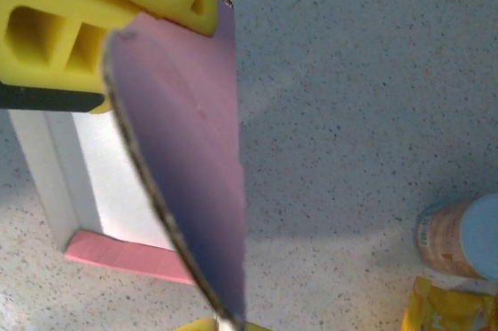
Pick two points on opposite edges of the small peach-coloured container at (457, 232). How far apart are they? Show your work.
Real size ≈ 6.4 cm
Opposite edges: (456, 203), (456, 274)
Size in the image = 274 - 203 = 71 px
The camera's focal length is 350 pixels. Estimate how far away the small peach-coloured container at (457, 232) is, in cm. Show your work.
Depth = focal length * real size / size in the image = 350 * 6.4 / 71 = 31.5 cm
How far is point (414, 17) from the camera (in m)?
0.367
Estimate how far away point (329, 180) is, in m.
0.342
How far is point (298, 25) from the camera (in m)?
0.355
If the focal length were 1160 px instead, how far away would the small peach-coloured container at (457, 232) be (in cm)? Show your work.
Depth = focal length * real size / size in the image = 1160 * 6.4 / 71 = 104.6 cm
